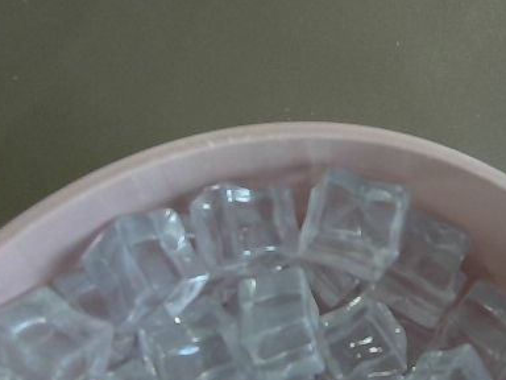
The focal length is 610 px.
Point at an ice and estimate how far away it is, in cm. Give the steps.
Pixel: (352, 228)
Endpoints: (307, 211), (399, 238)
Apparent size = sqrt((399 - 307)^2 + (238 - 211)^2) = 96 px
Actual size ≈ 2.6 cm
Depth = focal length * actual size / apparent size = 610 * 2.6 / 96 = 16.5 cm
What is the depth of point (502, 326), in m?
0.18
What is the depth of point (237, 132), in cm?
12.9
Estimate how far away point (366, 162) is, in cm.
15.2
